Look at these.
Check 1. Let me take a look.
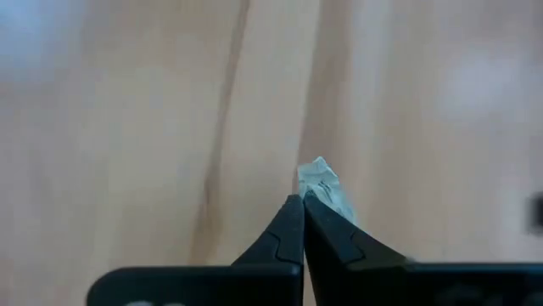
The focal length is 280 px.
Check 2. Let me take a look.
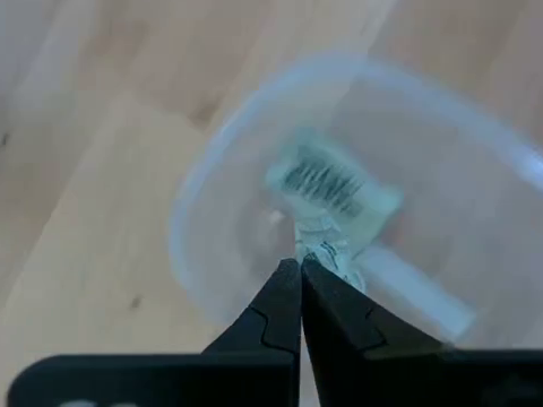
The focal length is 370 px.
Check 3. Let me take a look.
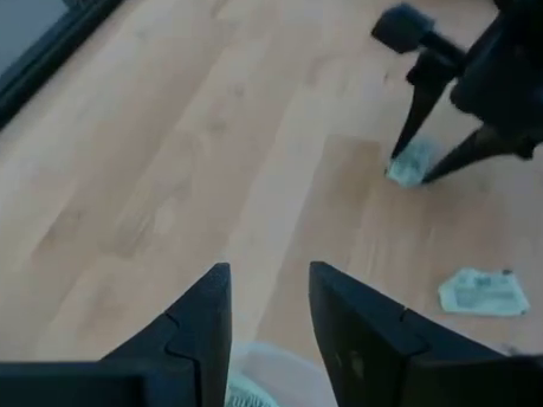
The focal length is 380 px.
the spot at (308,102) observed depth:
39.8 cm.
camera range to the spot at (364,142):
37.3 cm.
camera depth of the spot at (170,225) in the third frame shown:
31.4 cm.
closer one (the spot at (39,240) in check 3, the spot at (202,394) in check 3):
The spot at (202,394) in check 3.
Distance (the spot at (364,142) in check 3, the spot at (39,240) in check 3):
30.1 cm.
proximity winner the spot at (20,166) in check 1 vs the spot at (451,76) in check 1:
The spot at (20,166) in check 1.
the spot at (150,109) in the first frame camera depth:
15.4 cm.
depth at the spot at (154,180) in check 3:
33.7 cm.
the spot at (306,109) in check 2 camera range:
16.4 cm.
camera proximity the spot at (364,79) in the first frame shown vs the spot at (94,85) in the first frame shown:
The spot at (94,85) in the first frame shown.
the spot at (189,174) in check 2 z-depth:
16.6 cm.
